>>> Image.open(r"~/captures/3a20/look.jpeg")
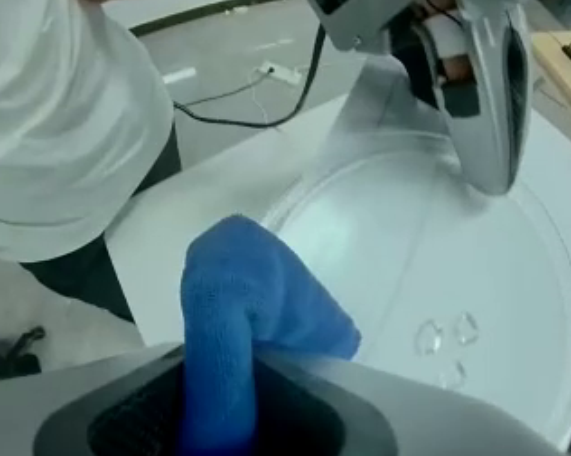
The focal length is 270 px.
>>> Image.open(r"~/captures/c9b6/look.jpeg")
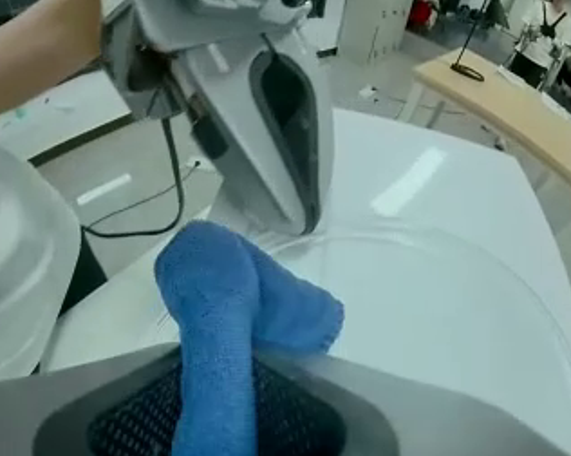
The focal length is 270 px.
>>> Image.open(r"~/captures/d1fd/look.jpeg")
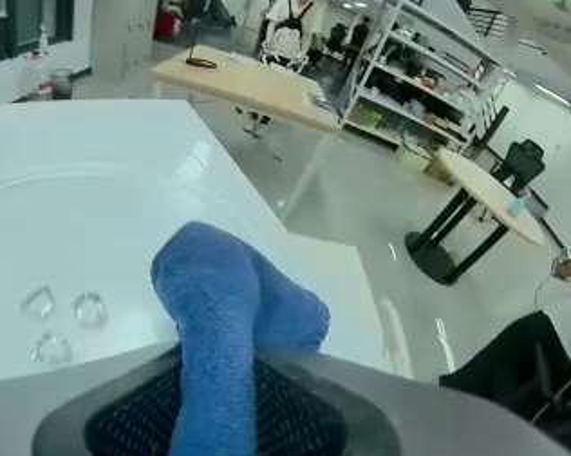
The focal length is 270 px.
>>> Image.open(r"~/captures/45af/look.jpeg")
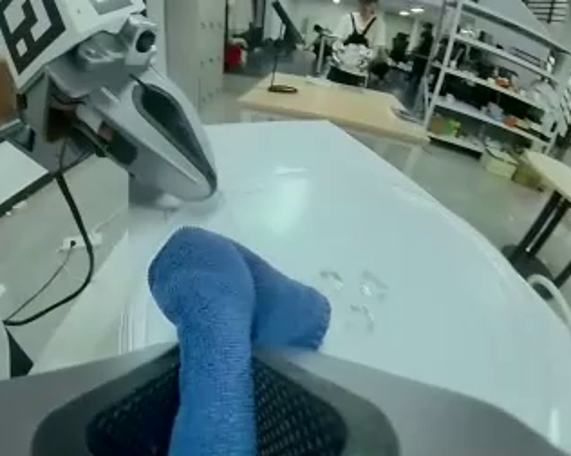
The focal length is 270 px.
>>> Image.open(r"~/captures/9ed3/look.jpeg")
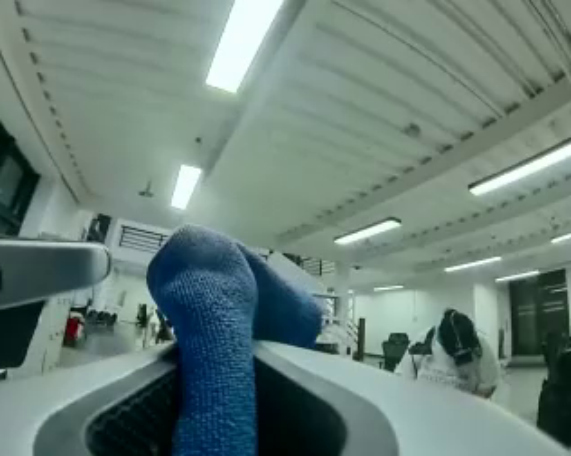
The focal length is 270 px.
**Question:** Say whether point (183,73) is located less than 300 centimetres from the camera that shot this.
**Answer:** yes

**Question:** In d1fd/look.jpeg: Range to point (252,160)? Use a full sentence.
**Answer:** From where the picture was taken, point (252,160) is about 226.3 centimetres away.

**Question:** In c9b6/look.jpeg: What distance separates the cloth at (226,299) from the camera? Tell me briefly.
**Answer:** The cloth at (226,299) is at a depth of 9.5 centimetres.

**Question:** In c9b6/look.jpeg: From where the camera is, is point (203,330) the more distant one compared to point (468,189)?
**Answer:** no

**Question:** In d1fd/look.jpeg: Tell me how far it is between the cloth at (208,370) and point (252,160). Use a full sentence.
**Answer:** The actual distance between the cloth at (208,370) and point (252,160) is close to 229.0 centimetres.

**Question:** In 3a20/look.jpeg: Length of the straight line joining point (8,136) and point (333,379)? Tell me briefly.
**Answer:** Between point (8,136) and point (333,379), the distance is 29.9 centimetres.

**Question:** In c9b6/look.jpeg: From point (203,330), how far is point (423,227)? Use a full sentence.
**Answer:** The direct distance between point (203,330) and point (423,227) works out to 17.4 centimetres.

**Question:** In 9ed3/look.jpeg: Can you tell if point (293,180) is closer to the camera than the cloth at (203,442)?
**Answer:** no

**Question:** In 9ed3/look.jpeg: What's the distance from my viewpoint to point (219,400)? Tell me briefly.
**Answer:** The camera is separated from point (219,400) by 7.0 centimetres.

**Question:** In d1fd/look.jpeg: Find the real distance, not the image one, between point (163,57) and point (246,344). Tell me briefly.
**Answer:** The straight-line distance between point (163,57) and point (246,344) is 424.3 centimetres.

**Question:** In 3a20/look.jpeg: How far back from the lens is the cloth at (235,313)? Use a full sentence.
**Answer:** The image puts the cloth at (235,313) at a depth of 9.1 centimetres.

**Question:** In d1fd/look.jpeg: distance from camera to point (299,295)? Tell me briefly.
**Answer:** Measured from the camera, point (299,295) is 12.9 centimetres away.

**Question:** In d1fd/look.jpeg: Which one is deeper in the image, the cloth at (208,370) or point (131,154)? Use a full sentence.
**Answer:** Between point (131,154) and the cloth at (208,370), the one lying at greater depth is point (131,154).

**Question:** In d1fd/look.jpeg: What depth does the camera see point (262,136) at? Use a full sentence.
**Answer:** The estimated depth of point (262,136) from the camera is 260.8 centimetres.

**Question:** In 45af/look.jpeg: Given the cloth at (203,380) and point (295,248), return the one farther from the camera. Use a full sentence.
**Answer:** Of the pair the cloth at (203,380) and point (295,248), the one farther out is point (295,248).

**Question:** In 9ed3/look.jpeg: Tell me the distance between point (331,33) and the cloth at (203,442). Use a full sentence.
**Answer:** The real-world distance between point (331,33) and the cloth at (203,442) is approximately 178.3 centimetres.

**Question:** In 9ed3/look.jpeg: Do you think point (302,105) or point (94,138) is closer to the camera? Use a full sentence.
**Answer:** Of point (302,105) and point (94,138), the lower depth value goes to point (302,105).

